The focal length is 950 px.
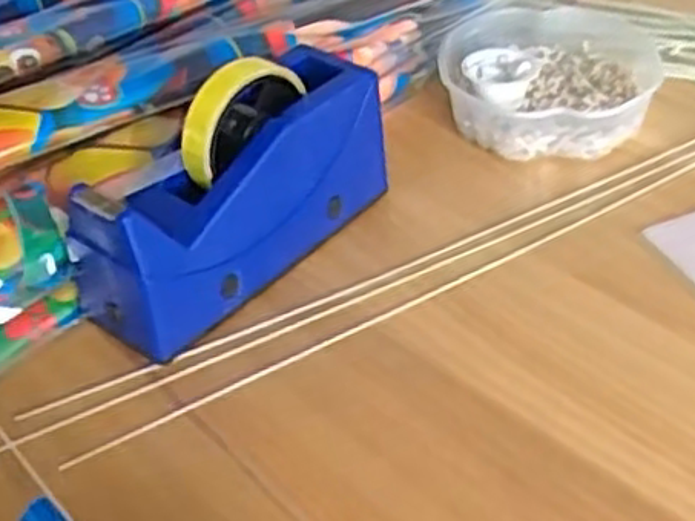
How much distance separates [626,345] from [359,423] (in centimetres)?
15.9

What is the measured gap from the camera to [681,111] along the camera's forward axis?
2.246 feet

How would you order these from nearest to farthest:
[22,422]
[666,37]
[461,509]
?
[461,509] < [22,422] < [666,37]

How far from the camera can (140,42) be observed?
26.23 inches

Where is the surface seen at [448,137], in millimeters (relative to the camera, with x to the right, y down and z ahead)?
(75, -92, 704)

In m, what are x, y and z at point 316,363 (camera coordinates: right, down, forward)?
(-0.017, 0.058, 0.531)

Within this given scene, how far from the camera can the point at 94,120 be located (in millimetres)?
586

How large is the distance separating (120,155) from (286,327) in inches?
5.80

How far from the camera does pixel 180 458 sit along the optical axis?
0.487 metres

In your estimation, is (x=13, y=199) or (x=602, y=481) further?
(x=13, y=199)

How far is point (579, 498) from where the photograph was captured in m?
0.453

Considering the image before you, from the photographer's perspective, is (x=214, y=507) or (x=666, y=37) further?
(x=666, y=37)

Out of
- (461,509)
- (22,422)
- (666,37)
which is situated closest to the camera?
(461,509)

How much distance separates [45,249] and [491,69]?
1.075 feet

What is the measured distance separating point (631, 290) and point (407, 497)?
0.198 meters

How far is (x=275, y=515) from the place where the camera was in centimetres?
45.4

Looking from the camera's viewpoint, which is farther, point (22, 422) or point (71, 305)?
point (71, 305)

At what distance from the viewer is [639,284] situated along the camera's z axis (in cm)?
56.2

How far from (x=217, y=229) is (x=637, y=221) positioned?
0.270m

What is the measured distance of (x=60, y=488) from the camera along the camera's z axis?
47.7 cm

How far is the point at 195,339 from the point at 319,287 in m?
0.081

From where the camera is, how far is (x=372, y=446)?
0.479 metres

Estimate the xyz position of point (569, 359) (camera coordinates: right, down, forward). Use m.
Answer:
(0.123, 0.055, 0.520)
